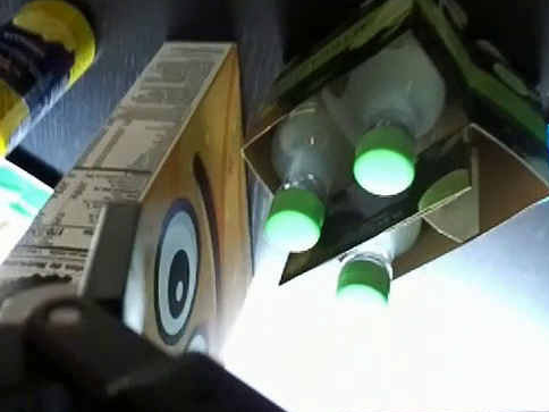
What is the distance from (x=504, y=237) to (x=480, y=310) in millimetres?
63

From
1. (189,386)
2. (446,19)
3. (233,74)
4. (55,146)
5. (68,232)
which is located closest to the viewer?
(189,386)

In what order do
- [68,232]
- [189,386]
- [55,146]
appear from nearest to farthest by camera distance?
[189,386], [68,232], [55,146]

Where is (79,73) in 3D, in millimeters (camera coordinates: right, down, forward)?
(-123, -84, 513)

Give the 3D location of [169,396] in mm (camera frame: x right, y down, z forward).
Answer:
(-12, 21, 92)

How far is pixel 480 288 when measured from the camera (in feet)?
1.911

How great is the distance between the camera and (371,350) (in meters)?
0.633

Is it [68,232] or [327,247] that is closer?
[68,232]

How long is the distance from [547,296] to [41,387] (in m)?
0.511

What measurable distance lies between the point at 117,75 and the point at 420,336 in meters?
0.284

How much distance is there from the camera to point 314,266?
39.2 cm

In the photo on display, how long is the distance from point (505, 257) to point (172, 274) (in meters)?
0.256

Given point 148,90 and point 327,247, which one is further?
point 148,90

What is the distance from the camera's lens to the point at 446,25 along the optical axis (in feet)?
1.432

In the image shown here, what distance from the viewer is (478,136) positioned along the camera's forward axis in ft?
1.317

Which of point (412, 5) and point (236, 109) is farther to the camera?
point (236, 109)

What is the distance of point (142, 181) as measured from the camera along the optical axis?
0.378m

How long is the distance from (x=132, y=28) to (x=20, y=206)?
0.555ft

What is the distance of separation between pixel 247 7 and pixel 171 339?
208mm

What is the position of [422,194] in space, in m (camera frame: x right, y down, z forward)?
(0.064, -0.006, 0.369)

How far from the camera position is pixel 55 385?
0.109 m

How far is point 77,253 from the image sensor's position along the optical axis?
0.333m

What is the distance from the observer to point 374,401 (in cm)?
66.0
